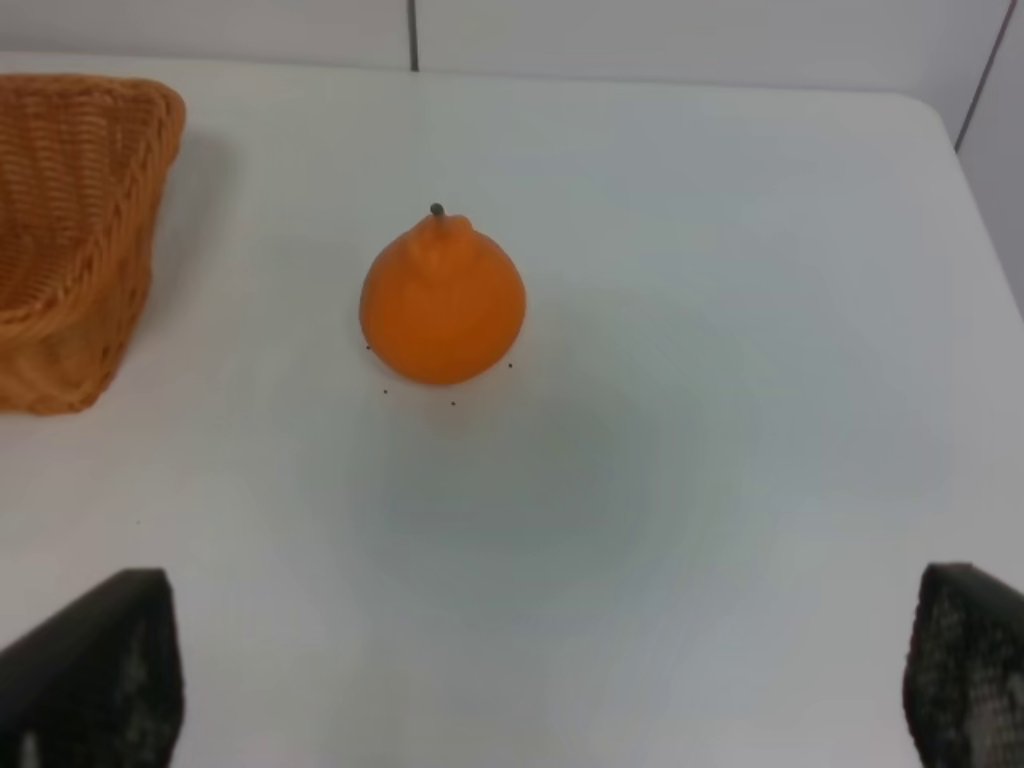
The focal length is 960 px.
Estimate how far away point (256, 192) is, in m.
0.610
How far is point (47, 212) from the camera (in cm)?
53.9
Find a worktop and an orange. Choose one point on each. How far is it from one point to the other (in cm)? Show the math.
Worktop: pixel (720, 480), depth ~ 44.8 cm
Orange: pixel (442, 303), depth ~ 44.9 cm
Offset in the image plane ~ 15.4 cm
Depth offset = 44.9 - 44.8 = 0.1 cm
Total distance = sqrt(offset in the image plane**2 + depth offset**2) = sqrt(15.4**2 + 0.1**2) = 15.4 cm
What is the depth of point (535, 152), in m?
0.627
